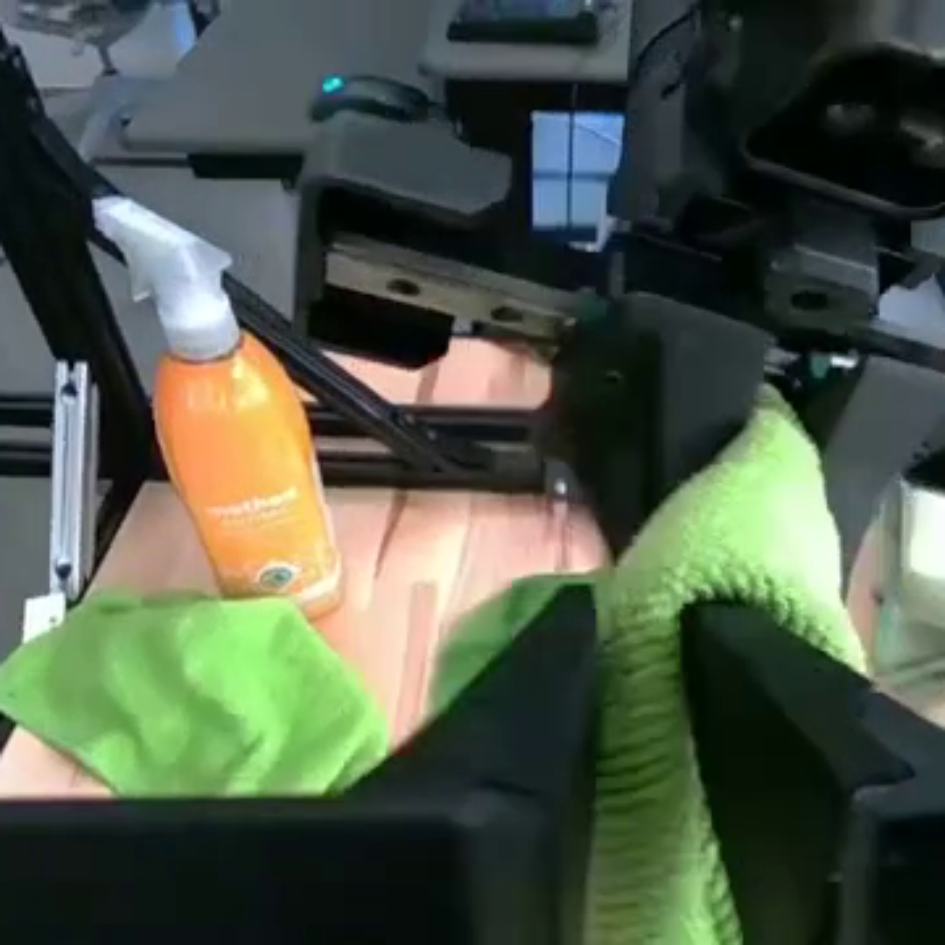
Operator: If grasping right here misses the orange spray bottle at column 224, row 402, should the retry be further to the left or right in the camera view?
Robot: left
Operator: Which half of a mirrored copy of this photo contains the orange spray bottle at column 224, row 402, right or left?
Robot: right
